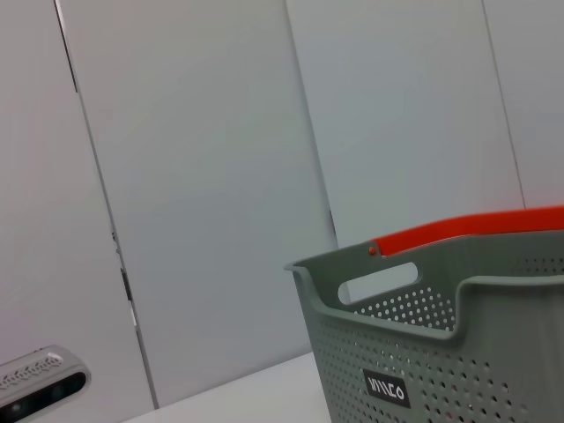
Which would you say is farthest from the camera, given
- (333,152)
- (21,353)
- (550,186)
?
(333,152)

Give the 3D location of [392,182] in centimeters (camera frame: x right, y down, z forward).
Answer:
(15.3, -4.4, 77.6)

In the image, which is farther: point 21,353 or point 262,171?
point 262,171

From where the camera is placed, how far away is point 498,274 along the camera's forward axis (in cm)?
61.3

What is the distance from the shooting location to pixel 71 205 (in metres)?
0.783

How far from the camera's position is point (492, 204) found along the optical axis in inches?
24.76

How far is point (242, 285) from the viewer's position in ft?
2.883

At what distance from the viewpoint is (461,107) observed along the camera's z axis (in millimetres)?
640

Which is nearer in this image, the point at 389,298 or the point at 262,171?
the point at 389,298

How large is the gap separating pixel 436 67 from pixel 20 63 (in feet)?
1.886

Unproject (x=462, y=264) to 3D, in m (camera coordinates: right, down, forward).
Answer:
(0.209, 0.062, 0.640)

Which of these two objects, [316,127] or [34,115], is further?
[316,127]

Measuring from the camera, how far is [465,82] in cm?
62.6

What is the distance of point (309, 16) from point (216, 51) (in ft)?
0.533

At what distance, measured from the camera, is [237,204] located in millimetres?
882

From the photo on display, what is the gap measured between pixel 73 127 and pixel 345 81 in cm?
41.1

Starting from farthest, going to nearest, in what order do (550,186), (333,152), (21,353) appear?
(333,152) > (21,353) > (550,186)

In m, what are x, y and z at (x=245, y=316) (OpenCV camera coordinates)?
(-0.069, 0.171, 0.876)

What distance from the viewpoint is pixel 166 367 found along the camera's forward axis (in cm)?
82.3

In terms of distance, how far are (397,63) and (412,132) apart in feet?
0.310

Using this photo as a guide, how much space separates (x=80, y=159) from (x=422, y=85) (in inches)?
19.53

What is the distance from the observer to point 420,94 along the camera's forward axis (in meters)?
0.693

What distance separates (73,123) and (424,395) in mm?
639
